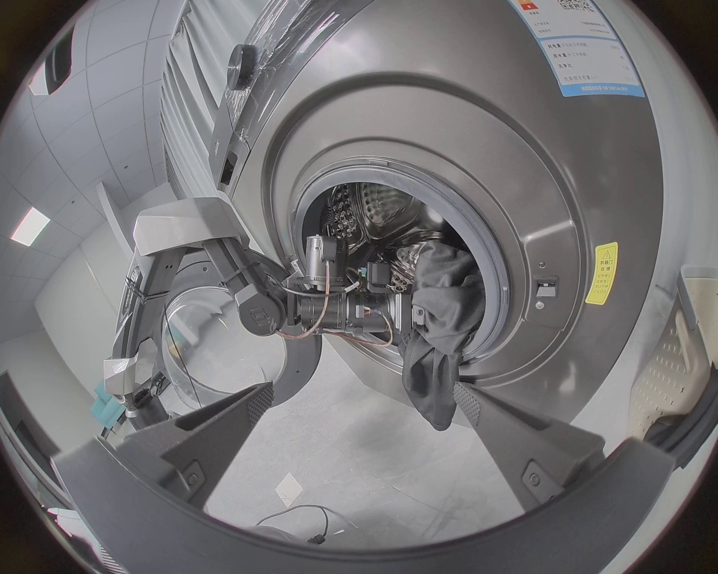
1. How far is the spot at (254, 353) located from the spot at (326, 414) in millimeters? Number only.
422
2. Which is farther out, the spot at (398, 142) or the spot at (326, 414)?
spot at (326, 414)
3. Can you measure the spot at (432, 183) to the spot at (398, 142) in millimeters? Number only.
44
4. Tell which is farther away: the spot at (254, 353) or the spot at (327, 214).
spot at (254, 353)
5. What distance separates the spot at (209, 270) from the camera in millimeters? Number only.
324
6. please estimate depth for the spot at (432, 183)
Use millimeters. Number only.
140
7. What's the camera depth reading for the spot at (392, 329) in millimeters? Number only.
252
